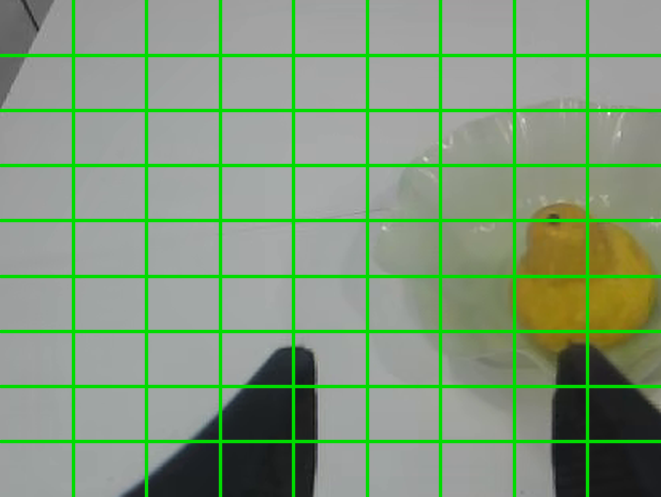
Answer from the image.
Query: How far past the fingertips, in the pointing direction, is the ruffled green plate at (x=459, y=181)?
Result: 0.353 m.
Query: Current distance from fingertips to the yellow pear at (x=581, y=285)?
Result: 0.274 m.
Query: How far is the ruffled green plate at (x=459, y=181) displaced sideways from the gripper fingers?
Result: Right 0.020 m.
